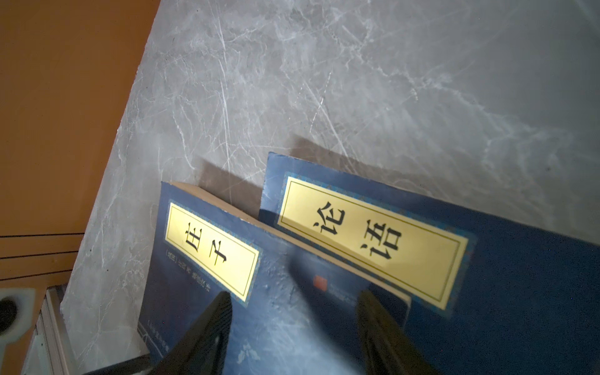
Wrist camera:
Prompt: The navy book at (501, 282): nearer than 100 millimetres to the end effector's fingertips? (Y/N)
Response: Y.

